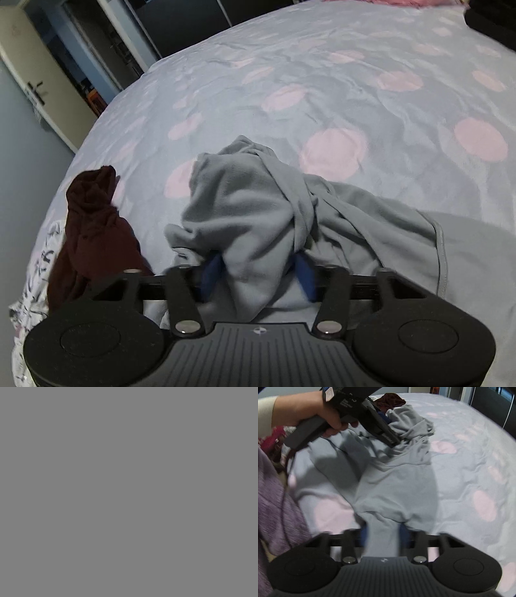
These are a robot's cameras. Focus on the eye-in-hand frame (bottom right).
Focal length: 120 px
Prompt: depth of the bed @ [467, 460]
A: 25.0 cm
B: 14.2 cm
Response: A: 25.0 cm

Prompt: Depth of the surface at [305, 486] from the viewer?
A: 22.2 cm
B: 110.5 cm
C: 64.7 cm
D: 37.9 cm
Response: A: 22.2 cm

Prompt: How much further from the lens than the surface at [328, 417] is the surface at [345, 428]?
A: 4.4 cm
B: 6.4 cm
C: 13.5 cm
D: 9.3 cm
Response: A: 4.4 cm

Prompt: The surface at [392, 403] closer than the surface at [437, 443]?
A: No
B: Yes
Response: A: No

Prompt: Roughly how far is the bed @ [467, 460] from the surface at [402, 393] in the actual scene?
A: 104.0 cm
B: 49.4 cm
C: 460.5 cm
D: 218.9 cm
Response: A: 104.0 cm

Prompt: What's the camera's distance to the surface at [416, 538]?
A: 8.2 cm
B: 13.0 cm
Response: A: 8.2 cm

Prompt: How far from the camera would you say the surface at [402, 393] is?
A: 82.3 cm
B: 119.0 cm
Response: A: 82.3 cm

